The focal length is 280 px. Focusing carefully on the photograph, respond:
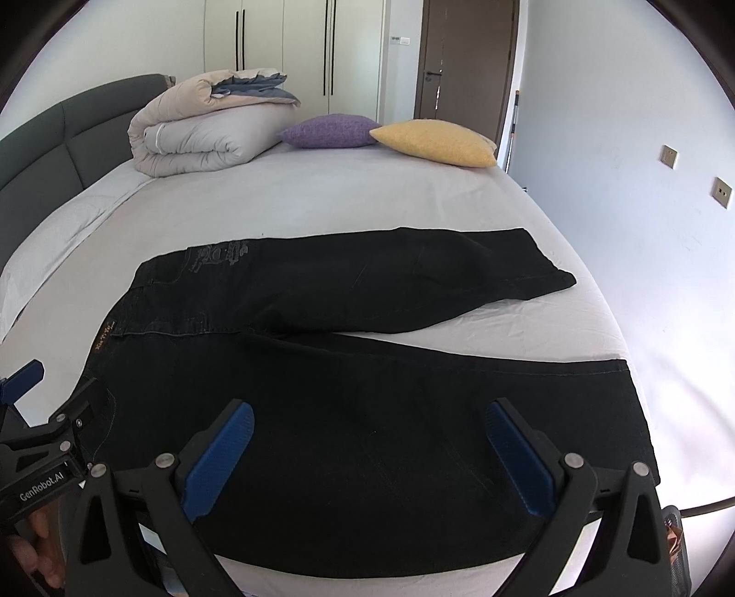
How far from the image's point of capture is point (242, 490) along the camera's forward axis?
0.190 m

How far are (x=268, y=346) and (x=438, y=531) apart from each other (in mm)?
245

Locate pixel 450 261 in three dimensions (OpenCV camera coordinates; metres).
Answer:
(0.124, -0.089, 0.427)

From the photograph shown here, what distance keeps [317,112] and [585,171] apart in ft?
8.082

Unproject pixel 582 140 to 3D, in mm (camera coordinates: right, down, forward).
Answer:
(1472, -1240, 1261)

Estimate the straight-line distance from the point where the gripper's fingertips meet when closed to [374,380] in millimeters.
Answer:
148

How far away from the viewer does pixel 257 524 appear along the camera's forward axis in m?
0.171

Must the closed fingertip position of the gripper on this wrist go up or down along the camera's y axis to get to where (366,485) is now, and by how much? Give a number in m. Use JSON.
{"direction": "down", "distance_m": 0.099}

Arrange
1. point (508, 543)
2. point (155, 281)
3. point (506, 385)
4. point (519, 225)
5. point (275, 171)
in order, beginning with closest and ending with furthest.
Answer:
point (508, 543) < point (506, 385) < point (155, 281) < point (519, 225) < point (275, 171)

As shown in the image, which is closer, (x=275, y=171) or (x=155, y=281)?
(x=155, y=281)

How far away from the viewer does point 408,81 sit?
2409 mm

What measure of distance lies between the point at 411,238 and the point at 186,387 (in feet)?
1.346

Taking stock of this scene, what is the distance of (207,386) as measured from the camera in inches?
9.97

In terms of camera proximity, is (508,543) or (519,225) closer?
(508,543)

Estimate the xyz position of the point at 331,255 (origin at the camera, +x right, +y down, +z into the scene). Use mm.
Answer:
(-61, -101, 440)

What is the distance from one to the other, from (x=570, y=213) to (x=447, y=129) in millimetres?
1228

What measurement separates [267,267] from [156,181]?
1.170 metres

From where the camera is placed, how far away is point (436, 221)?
22.88 inches

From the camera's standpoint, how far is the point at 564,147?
4.903ft

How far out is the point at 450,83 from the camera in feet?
7.870

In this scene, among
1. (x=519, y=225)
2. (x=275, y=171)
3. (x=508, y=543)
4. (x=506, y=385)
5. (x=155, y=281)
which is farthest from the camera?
(x=275, y=171)

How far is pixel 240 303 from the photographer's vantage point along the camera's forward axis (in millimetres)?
339

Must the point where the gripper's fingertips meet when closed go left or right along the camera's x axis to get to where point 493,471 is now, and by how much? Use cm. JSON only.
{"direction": "right", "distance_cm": 10.9}

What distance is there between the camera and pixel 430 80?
2.381 meters

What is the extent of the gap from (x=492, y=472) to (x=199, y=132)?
1361 mm

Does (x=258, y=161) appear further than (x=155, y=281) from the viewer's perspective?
Yes

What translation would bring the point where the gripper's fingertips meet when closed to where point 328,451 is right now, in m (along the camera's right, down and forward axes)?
(-0.037, 0.077, 0.094)
